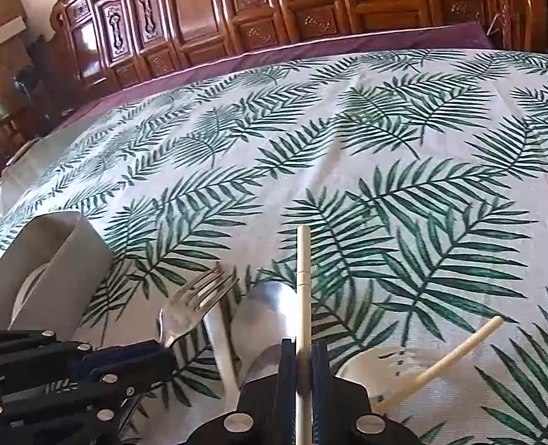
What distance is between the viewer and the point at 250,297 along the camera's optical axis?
227mm

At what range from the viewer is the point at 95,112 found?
1392mm

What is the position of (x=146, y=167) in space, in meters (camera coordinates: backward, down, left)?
(-0.437, -0.072, 0.161)

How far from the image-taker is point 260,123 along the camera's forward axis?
16.51 inches

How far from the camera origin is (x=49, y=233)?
13.27 inches

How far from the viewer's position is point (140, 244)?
1.044 ft

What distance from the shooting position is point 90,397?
13.4cm

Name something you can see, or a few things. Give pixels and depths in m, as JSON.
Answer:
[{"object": "white plastic fork", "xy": [376, 366], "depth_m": 0.157}, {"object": "pale chopstick", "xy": [304, 313], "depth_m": 0.128}]

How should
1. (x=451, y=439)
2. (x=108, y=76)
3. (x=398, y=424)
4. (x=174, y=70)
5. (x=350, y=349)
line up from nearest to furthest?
1. (x=398, y=424)
2. (x=451, y=439)
3. (x=350, y=349)
4. (x=174, y=70)
5. (x=108, y=76)

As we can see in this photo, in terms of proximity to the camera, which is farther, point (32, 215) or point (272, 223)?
point (32, 215)

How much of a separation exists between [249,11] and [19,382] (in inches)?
52.20

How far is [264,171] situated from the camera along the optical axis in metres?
0.338

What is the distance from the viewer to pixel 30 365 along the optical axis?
0.149 meters

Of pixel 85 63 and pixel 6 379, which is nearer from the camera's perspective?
pixel 6 379

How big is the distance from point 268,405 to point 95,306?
243mm

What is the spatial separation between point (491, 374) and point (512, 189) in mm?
148

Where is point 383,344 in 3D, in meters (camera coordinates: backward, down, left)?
(-0.177, 0.064, -0.057)

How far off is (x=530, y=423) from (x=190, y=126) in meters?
0.502
